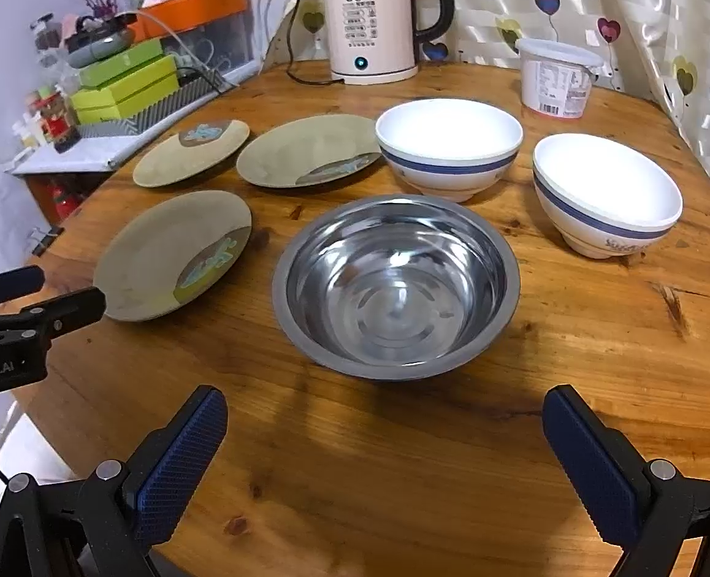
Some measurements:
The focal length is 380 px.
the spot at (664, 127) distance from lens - 0.38 m
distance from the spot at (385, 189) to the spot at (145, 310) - 0.21 m
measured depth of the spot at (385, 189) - 0.31 m
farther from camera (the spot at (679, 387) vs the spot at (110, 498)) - the spot at (679, 387)
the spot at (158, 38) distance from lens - 0.57 m
